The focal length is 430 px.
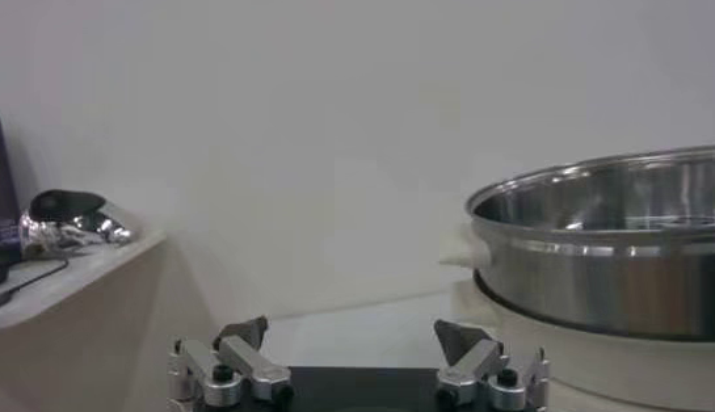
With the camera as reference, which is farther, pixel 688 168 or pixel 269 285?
pixel 269 285

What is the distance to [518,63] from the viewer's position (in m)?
0.697

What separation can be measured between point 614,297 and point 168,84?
2.295 feet

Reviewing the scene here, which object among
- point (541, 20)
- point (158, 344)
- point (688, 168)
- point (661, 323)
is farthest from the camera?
point (158, 344)

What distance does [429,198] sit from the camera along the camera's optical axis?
73.2 centimetres

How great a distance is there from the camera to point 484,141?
71.5 centimetres

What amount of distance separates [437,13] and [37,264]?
2.345 feet

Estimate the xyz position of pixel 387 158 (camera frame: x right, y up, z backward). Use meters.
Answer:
(0.049, 0.078, -0.724)

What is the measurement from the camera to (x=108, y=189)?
0.744 meters

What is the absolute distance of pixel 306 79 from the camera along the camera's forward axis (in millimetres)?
710

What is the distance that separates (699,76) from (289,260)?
70.3cm

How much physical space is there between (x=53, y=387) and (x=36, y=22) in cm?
67.2

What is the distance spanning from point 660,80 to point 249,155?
65.4 centimetres

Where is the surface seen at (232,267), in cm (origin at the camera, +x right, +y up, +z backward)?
(-22.4, -10.9, -76.0)

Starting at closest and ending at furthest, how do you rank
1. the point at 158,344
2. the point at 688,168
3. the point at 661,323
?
the point at 661,323 → the point at 688,168 → the point at 158,344

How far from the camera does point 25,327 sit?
0.781 meters

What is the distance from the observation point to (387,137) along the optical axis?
0.720 metres

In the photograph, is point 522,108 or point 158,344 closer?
point 522,108

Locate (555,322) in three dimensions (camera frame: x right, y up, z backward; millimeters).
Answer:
(141, -83, -311)

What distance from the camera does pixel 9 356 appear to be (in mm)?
786

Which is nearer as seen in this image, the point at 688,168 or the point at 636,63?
the point at 688,168

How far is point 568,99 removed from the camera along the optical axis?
701mm

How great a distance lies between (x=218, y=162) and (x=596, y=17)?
63.6cm
